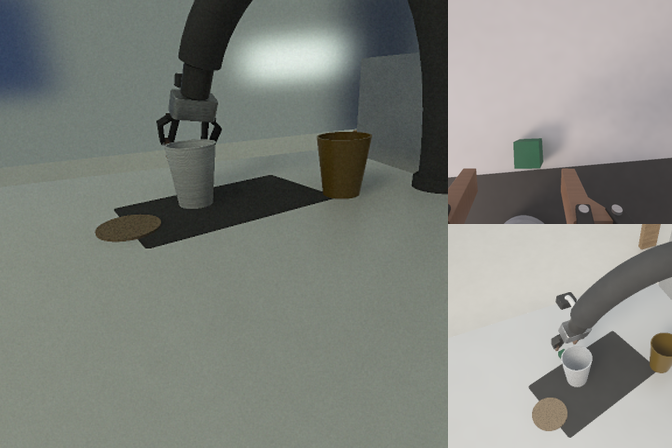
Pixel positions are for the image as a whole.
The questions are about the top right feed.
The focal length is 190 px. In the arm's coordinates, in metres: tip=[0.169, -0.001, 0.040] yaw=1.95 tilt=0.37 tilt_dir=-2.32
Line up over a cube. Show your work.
Cube: pixel (528, 153)
Where the gripper would land: (531, 163)
Offset right in the picture ≈ -0.003 m
Offset up in the picture ≈ 0.009 m
Picture right, in the arm's axes = (cos(yaw), sin(yaw)) = (cos(1.95), sin(1.95)) = (-0.370, 0.929)
Picture up, in the arm's axes = (-sin(yaw), cos(yaw)) = (-0.929, -0.370)
Move = offset right × picture right + offset up × picture up = -0.003 × (-0.370, 0.929) + 0.009 × (-0.929, -0.370) = (-0.007, -0.006) m
New position = tip + move = (0.169, -0.001) + (-0.007, -0.006) = (0.162, -0.007) m
Length of the move = √((-0.007)² + (-0.006)²) = 0.009 m
Lined up already (within 0.02 m)? 0.009 < 0.02, so yes
